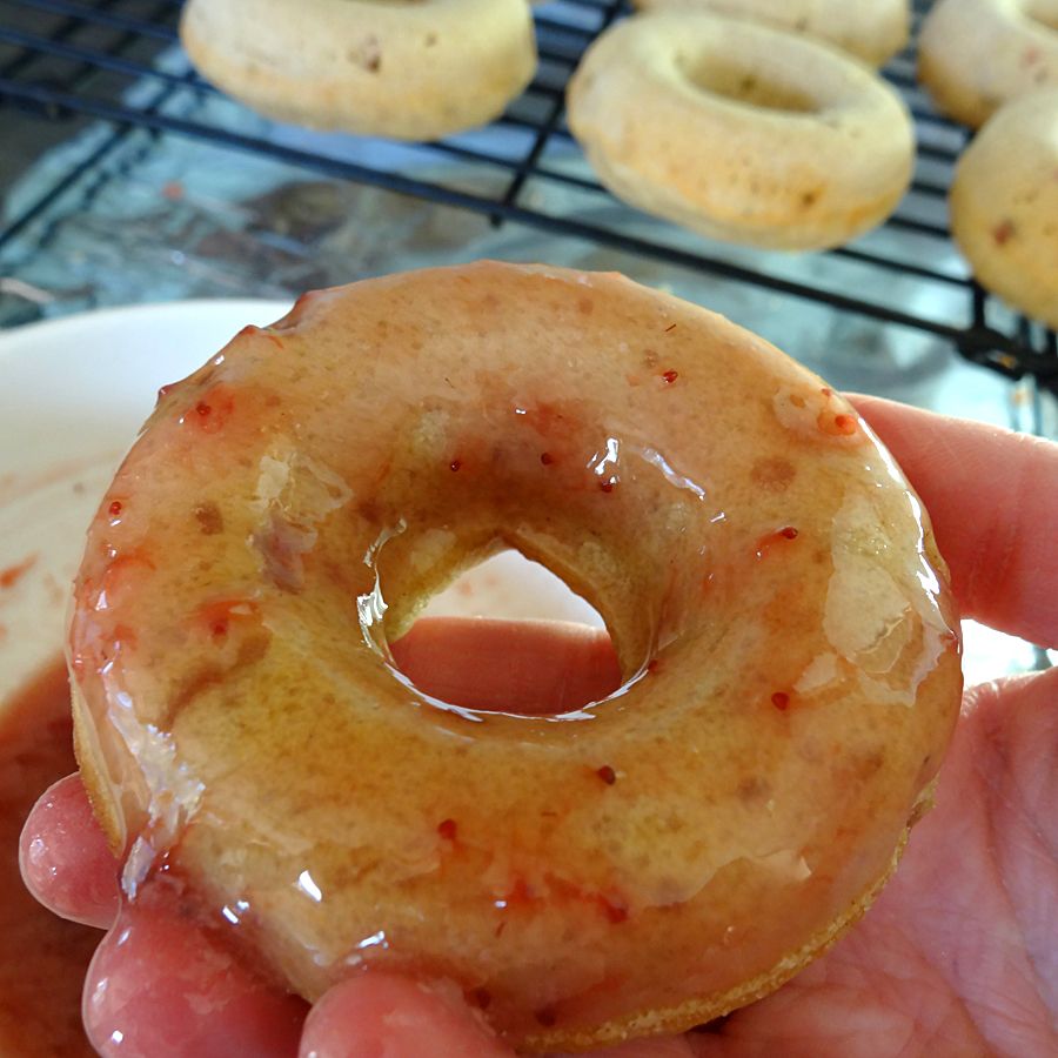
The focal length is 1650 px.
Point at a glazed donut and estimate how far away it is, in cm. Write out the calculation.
Position in the image: (479, 799)
Opposite edges: (84, 581), (951, 722)
Apparent size = √((951 - 84)² + (722 - 581)²) = 878 px
True size ≈ 7.9 cm
Distance = focal length × true size / apparent size = 1650 × 7.9 / 878 = 14.8 cm
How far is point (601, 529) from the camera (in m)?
0.17
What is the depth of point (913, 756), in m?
0.15
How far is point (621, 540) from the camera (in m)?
0.17
